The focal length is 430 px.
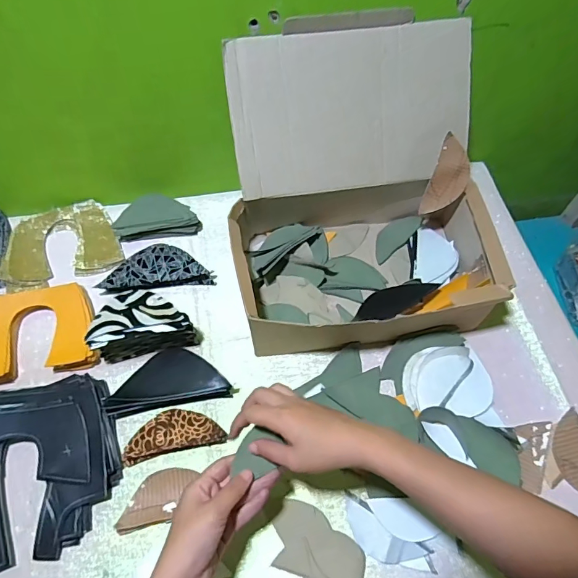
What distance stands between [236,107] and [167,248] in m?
0.228

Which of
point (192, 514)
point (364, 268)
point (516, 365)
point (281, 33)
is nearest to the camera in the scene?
point (192, 514)

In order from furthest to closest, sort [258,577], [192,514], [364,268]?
[364,268] > [258,577] > [192,514]

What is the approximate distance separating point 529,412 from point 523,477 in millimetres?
82

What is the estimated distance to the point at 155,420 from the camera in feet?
1.686

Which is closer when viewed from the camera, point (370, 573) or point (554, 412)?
point (370, 573)

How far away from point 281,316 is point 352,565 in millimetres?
299

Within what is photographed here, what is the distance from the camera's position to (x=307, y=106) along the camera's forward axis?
1.815ft

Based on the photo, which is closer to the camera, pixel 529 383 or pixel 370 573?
pixel 370 573

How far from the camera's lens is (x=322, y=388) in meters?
0.543

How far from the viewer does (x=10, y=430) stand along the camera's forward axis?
0.496 meters

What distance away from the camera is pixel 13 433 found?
19.51 inches

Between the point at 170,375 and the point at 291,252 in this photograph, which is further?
the point at 291,252

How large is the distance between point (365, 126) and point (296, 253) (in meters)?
0.195

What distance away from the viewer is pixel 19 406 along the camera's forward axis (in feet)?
1.669

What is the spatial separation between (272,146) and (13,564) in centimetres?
56.4

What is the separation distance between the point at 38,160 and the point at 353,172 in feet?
1.507

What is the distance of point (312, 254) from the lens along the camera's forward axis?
24.40 inches

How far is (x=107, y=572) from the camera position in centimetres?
45.3

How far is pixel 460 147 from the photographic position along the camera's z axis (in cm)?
57.8

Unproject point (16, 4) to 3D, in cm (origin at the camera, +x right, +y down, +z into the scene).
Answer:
(-31.3, -32.8, 49.8)

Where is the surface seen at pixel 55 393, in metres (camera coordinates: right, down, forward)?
(-0.283, 0.126, 0.519)

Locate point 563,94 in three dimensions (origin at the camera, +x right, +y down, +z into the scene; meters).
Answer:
(0.418, -0.297, 0.646)
